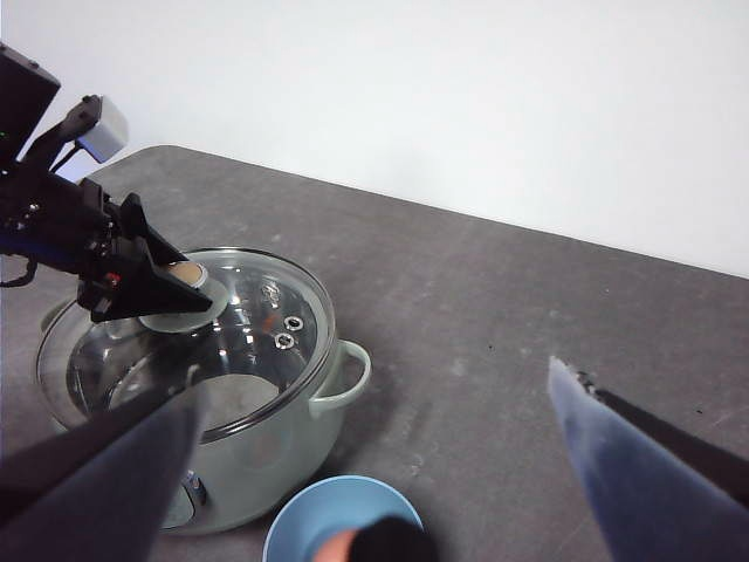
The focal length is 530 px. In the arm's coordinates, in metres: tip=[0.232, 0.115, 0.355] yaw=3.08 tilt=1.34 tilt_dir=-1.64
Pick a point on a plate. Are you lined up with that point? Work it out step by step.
Plate: at (299, 520)
Where the gripper would land if lowered straight down: below the image
Gap right in the image ≈ -0.048 m
Gap up in the image ≈ 0.140 m
Image right, in the arm's axes = (cos(yaw), sin(yaw)) = (cos(3.08), sin(3.08)) = (-0.998, 0.062)
Image up, in the arm's axes = (-sin(yaw), cos(yaw)) = (-0.062, -0.998)
Move = gap right × image right + gap up × image up = -0.048 × (-0.998, 0.062) + 0.140 × (-0.062, -0.998) = (0.039, -0.143) m
Goal = tip + move = (0.232, 0.115) + (0.039, -0.143) = (0.271, -0.028) m
Distance to move = √(0.039² + (-0.143)²) = 0.148 m
Lined up (within 0.02 m)? 0.148 ≥ 0.02, so no
